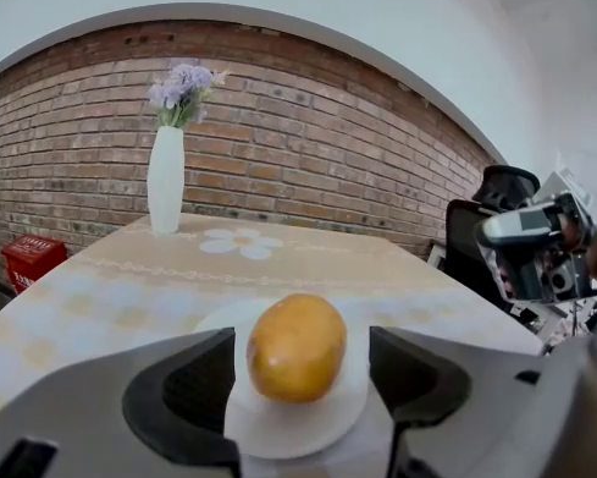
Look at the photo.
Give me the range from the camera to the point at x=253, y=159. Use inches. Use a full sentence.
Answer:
In camera coordinates, the point at x=253, y=159 has a depth of 24.8 inches.
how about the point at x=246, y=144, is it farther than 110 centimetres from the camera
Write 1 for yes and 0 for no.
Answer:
0
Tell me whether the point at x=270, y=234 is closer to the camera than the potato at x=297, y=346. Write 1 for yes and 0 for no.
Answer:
0
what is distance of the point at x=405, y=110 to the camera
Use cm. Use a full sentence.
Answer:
The point at x=405, y=110 lies at roughly 67.8 centimetres from the camera.
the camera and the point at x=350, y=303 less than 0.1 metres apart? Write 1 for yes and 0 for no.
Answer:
0
